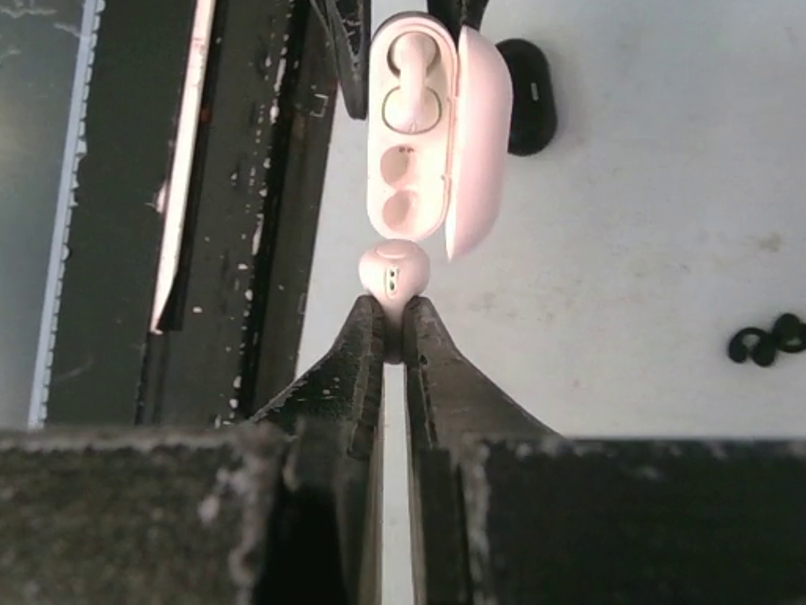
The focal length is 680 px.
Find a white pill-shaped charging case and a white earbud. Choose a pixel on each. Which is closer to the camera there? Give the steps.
White pill-shaped charging case: pixel (440, 85), depth ≈ 18.8 cm
White earbud: pixel (395, 263), depth ≈ 14.5 cm
Depths: 14.5 < 18.8
Closer to the camera: white earbud
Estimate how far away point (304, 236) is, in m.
0.415
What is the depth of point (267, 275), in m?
0.417
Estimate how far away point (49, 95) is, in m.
0.416
